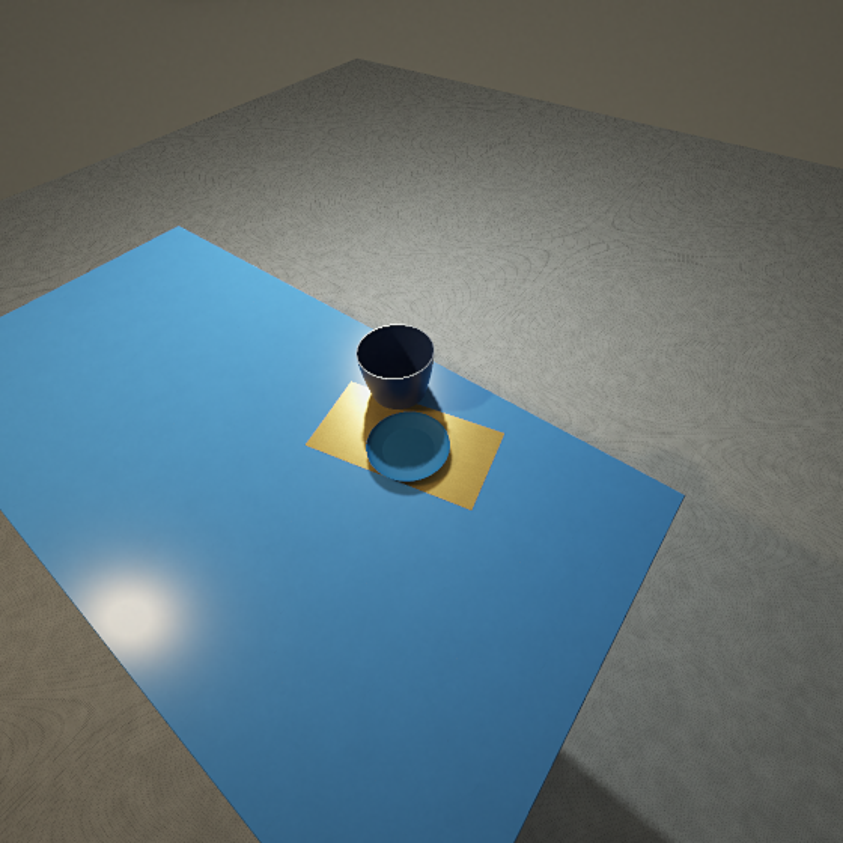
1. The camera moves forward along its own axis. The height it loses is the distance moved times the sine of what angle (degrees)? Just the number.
53
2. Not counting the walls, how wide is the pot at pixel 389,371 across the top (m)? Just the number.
0.184
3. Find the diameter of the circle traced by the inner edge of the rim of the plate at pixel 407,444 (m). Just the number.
0.196
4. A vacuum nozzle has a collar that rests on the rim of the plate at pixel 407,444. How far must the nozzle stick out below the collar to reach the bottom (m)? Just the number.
0.018
